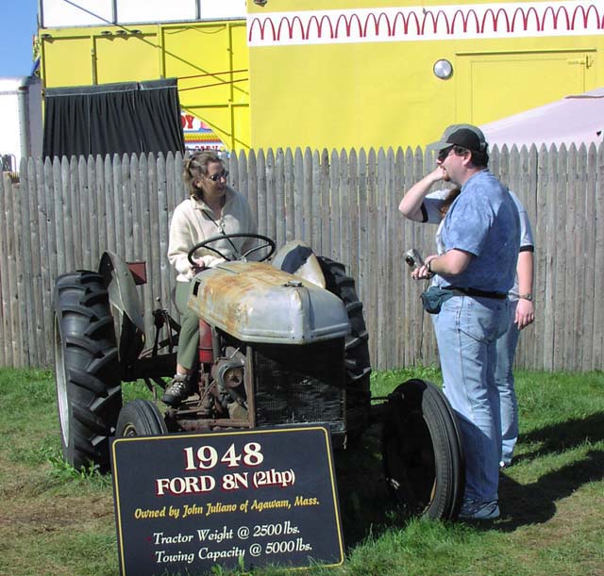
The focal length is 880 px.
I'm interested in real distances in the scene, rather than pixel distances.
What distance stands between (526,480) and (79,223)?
507cm

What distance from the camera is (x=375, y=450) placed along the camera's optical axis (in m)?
5.73

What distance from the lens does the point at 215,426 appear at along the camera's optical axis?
4.29 meters

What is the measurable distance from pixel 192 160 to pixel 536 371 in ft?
14.8

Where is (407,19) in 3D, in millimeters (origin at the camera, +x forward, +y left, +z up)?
(11133, -1328, 3395)

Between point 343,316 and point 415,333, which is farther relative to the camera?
point 415,333

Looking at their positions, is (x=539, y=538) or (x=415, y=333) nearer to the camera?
(x=539, y=538)

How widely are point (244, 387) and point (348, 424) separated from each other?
0.58 meters

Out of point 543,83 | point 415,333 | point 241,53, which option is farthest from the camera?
point 241,53

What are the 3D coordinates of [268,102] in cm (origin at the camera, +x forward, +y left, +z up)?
(1150, 44, 242)

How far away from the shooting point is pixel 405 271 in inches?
324

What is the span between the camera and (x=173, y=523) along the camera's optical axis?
3701mm

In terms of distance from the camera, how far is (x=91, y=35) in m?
15.3

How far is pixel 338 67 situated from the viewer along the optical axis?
11352 millimetres

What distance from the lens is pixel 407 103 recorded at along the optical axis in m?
11.3

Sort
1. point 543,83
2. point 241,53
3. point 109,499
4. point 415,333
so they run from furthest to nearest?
point 241,53 → point 543,83 → point 415,333 → point 109,499

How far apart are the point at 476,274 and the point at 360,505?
1.37 metres

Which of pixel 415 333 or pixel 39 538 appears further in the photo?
pixel 415 333

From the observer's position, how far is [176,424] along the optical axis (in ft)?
14.8

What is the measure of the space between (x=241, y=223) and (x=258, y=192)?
3.10 metres

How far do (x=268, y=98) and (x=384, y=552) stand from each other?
841cm

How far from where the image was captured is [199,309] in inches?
181

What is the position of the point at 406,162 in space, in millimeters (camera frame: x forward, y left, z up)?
(8125, -961, 1156)
